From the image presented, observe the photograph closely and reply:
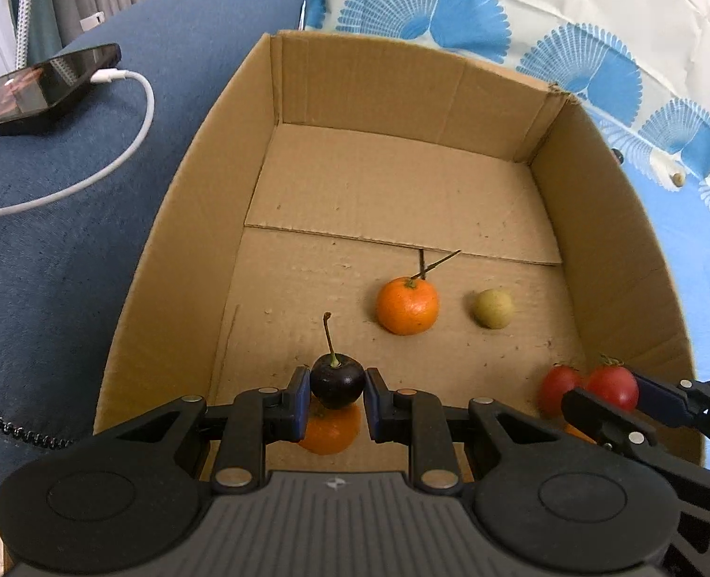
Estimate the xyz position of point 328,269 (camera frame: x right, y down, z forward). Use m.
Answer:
(-0.018, -0.013, 0.245)

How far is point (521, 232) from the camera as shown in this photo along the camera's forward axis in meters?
0.282

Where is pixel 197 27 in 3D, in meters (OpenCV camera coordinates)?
(-0.129, -0.221, 0.212)

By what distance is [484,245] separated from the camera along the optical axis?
0.271m

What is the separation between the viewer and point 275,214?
10.16 inches

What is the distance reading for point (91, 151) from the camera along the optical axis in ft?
0.428

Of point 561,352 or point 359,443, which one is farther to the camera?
point 561,352

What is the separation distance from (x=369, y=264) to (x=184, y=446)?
198mm

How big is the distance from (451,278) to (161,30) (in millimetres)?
306

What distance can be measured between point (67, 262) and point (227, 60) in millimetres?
210

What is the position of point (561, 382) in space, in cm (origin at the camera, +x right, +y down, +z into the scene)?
(13.5, 6.1, 19.4)

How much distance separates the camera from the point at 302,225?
0.257m

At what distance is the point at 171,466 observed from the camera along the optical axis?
5.7cm

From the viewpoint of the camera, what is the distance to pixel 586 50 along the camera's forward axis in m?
0.389

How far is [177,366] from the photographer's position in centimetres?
15.0

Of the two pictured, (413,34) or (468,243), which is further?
(413,34)

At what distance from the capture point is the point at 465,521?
48mm

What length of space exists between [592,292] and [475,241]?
10.6cm

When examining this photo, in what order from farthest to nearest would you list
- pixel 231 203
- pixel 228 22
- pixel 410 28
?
pixel 410 28 > pixel 228 22 > pixel 231 203

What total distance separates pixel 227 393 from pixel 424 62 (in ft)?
0.961

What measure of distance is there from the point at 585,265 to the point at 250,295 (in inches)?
10.20

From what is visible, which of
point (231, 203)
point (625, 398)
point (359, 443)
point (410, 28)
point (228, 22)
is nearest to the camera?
point (625, 398)

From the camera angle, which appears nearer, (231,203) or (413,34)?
(231,203)
